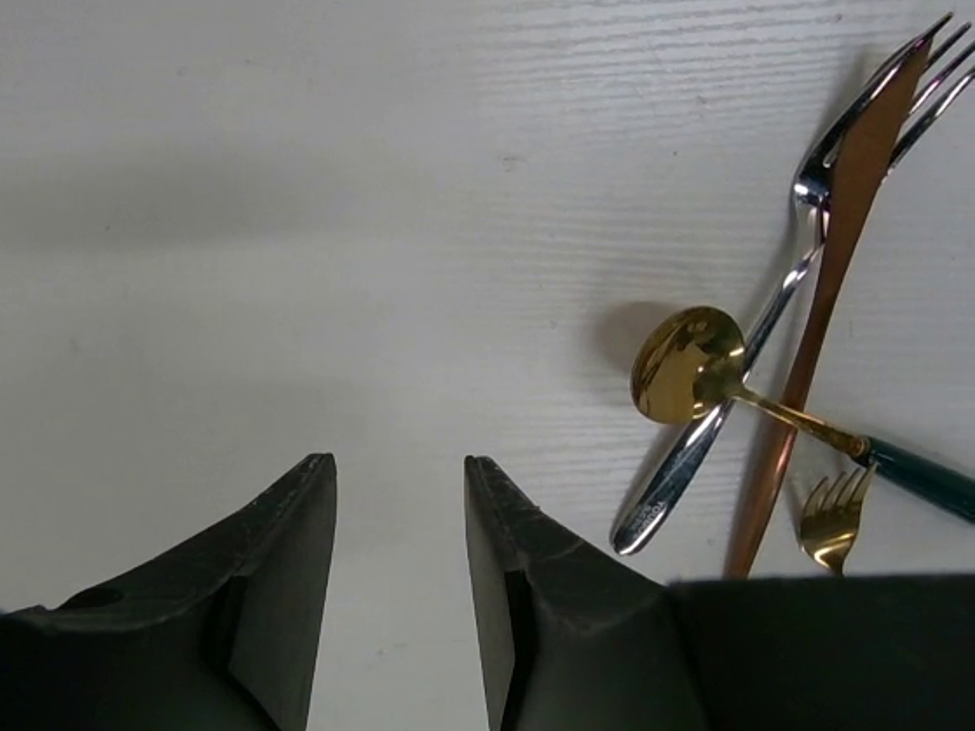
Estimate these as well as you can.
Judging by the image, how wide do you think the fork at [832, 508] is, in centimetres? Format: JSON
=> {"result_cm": 2.2}
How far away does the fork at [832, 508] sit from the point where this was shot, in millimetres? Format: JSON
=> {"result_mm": 255}
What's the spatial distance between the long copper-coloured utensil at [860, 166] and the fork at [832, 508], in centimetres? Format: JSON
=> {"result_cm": 12.4}
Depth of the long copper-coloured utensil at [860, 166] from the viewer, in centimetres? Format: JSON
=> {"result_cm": 20.8}
